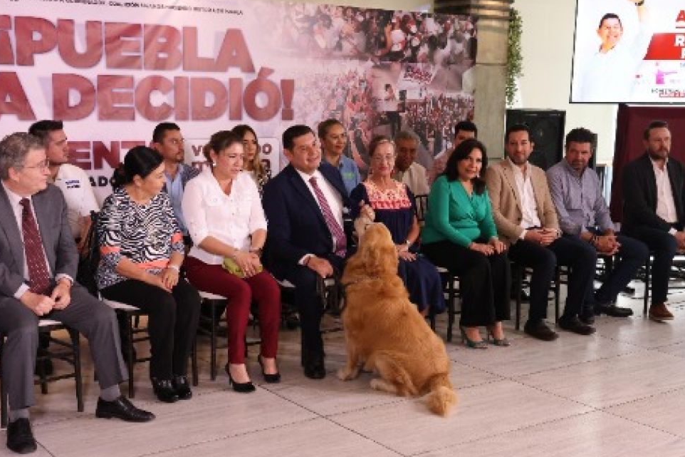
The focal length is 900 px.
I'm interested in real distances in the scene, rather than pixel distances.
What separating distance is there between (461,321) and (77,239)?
7.81 feet

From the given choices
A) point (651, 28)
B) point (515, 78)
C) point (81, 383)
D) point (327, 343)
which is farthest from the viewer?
point (515, 78)

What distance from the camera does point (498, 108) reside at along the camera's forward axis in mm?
8841

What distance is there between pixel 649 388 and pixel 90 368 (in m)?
3.02

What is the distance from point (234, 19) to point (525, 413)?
3.52 metres

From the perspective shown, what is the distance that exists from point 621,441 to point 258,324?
7.30 feet

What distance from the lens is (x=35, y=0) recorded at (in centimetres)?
555

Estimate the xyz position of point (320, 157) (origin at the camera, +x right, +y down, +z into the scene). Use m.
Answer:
(-0.13, -0.40, 5.05)

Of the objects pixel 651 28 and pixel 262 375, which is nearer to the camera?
pixel 262 375

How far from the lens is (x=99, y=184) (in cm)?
585

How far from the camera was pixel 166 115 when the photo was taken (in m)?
6.09

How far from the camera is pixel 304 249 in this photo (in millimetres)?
5023

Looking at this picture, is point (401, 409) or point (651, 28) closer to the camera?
point (401, 409)

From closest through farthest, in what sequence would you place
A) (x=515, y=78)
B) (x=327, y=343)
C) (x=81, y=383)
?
(x=81, y=383)
(x=327, y=343)
(x=515, y=78)

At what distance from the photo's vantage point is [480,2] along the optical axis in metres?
8.64

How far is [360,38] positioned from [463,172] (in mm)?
1931

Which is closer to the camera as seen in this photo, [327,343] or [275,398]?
[275,398]

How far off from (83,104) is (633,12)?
4.47m

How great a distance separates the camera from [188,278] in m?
4.79

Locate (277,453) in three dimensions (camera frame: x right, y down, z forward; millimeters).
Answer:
(-274, 942, 3746)

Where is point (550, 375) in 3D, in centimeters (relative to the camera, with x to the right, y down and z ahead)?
(115, 81, 498)

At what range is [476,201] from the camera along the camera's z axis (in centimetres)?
570

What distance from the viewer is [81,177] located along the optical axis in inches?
208
